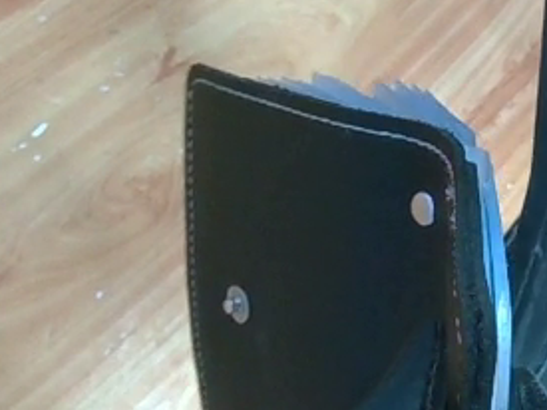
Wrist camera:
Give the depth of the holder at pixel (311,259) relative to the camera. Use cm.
roughly 17.8 centimetres
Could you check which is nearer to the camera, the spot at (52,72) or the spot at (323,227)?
the spot at (323,227)
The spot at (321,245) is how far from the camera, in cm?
roughly 17.5 centimetres
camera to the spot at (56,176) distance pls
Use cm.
roughly 42.3 centimetres
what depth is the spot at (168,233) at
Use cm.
roughly 44.0 centimetres
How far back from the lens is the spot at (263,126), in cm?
roughly 18.6 centimetres
